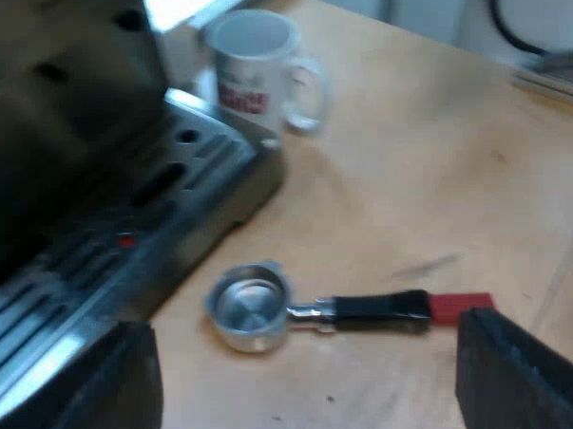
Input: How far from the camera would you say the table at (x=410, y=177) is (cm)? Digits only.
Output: 54.1
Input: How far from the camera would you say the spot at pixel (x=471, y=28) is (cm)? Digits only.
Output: 69.0
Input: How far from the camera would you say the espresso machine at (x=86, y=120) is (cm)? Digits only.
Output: 47.0
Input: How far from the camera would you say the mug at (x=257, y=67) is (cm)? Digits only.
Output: 51.0
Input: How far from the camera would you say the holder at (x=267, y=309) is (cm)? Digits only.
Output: 42.1
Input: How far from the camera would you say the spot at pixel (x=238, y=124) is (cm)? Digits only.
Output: 50.4
